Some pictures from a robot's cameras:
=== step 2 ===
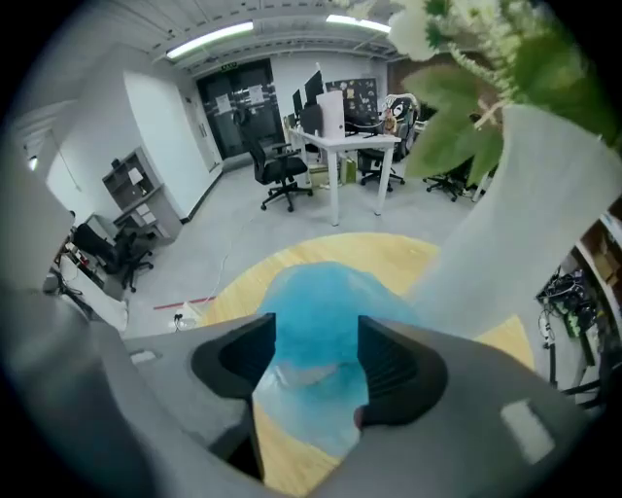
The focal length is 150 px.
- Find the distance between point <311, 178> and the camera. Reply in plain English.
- Point <311, 178> sits about 1.97 m away.
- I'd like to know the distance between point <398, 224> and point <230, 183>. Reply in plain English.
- It comes to 3.11 m.
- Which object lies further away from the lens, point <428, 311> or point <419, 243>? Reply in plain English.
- Point <419, 243> is more distant.
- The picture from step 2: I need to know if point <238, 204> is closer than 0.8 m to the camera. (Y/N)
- N.
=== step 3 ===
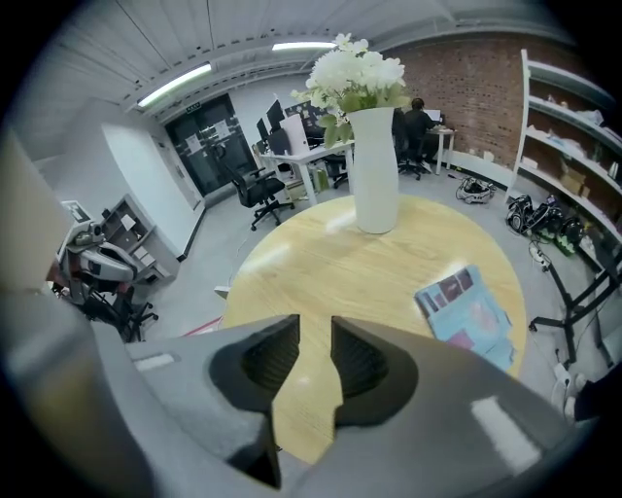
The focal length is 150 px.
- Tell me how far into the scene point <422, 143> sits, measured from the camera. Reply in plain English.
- That's 1.61 m.
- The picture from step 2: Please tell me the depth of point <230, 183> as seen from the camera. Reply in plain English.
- Around 2.70 m.
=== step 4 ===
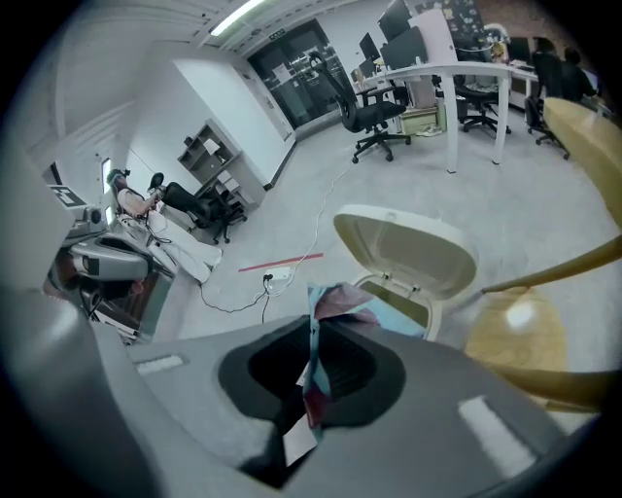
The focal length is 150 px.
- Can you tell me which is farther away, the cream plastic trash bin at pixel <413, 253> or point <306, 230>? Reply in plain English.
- My answer is point <306, 230>.
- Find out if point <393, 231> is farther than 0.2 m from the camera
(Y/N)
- N.
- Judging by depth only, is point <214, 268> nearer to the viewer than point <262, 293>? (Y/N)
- N.
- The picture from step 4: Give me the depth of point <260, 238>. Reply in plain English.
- About 1.46 m from the camera.
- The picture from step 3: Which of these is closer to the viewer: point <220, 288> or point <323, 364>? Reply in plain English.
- It's point <323, 364>.
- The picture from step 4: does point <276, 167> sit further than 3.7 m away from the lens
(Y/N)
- N.
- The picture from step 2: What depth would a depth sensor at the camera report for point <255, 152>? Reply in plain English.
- Estimated at 1.26 m.
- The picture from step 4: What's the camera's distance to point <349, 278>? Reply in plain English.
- It's roughly 0.78 m from the lens.
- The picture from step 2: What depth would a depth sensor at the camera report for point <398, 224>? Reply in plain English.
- I'd estimate 1.33 m.
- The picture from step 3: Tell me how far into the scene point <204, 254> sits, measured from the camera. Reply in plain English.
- Around 1.84 m.
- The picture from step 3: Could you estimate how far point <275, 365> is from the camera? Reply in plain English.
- That's 0.07 m.
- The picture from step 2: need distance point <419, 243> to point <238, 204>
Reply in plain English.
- They're about 2.23 m apart.
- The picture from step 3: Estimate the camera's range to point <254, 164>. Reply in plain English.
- About 3.86 m.
